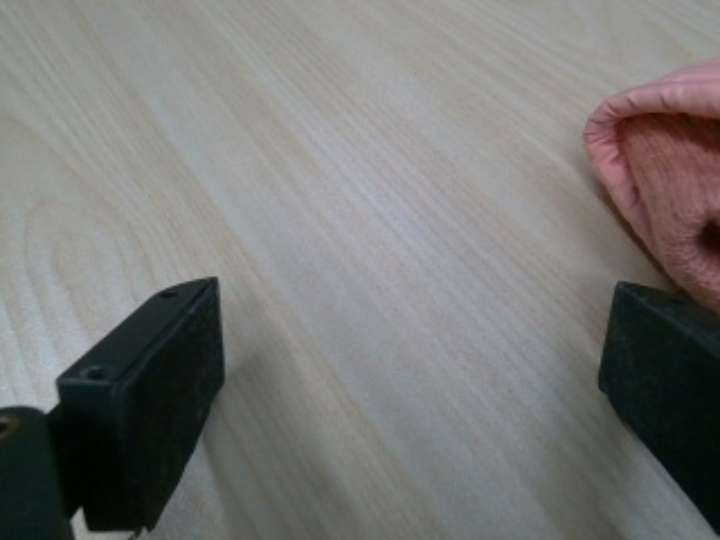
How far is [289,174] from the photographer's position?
0.129 m

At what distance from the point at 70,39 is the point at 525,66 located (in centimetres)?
14.5

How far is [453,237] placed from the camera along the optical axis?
0.119 meters

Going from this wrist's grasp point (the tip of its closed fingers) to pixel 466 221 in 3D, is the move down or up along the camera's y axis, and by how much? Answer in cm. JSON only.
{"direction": "up", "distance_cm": 1.8}

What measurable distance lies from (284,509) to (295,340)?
0.033 meters

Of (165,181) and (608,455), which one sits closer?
(608,455)

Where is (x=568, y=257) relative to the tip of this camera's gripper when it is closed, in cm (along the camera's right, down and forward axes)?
(4.0, -0.9, 0.3)

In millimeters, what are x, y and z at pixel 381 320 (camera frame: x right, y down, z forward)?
(5, 11, 109)

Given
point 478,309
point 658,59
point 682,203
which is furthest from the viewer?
point 658,59

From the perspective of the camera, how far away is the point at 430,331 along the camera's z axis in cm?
10.7

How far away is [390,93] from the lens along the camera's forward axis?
143 millimetres

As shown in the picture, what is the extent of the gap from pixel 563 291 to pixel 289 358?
2.51 inches

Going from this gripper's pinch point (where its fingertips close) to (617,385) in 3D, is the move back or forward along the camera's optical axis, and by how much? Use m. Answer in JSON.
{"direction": "back", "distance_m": 0.026}

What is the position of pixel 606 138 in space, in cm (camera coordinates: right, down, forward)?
(5.7, -3.0, 11.2)

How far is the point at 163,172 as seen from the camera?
0.130 m

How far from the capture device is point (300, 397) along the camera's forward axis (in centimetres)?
10.1

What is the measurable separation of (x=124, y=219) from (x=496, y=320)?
0.306 feet

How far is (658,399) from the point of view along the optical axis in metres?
0.075

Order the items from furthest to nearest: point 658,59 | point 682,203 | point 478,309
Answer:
1. point 658,59
2. point 478,309
3. point 682,203

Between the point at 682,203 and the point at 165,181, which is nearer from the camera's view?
the point at 682,203

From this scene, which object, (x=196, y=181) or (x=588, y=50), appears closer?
(x=196, y=181)

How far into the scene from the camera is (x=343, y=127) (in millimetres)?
137

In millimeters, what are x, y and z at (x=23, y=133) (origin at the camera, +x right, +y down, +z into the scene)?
(-95, -38, 137)

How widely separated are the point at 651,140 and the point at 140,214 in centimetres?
11.9

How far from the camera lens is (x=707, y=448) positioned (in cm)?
6.6

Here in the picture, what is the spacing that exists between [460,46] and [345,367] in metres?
0.110

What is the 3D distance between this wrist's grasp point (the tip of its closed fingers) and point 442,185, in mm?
34
